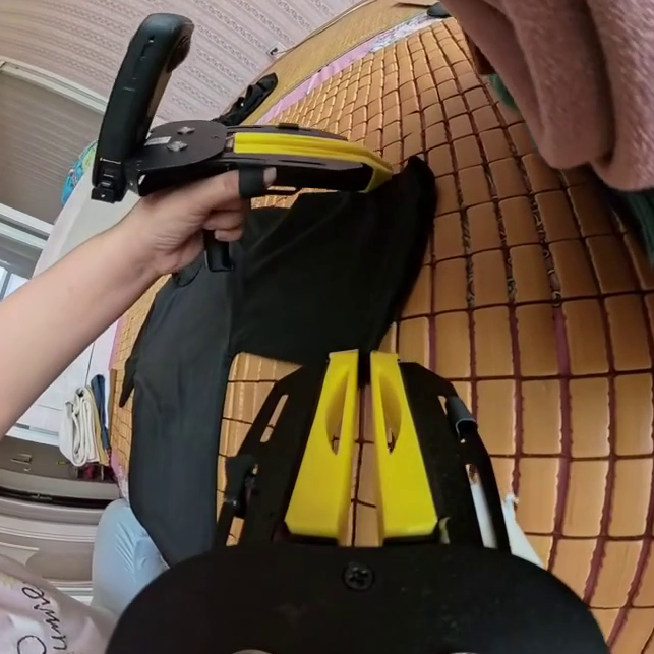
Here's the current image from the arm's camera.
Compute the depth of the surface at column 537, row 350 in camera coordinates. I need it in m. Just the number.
0.114
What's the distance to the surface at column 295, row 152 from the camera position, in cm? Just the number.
16.3
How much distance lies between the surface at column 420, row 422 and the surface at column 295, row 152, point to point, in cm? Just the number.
16.9
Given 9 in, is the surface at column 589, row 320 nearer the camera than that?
Yes.
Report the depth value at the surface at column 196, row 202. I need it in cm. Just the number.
15.9
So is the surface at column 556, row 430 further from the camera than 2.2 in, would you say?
Yes.
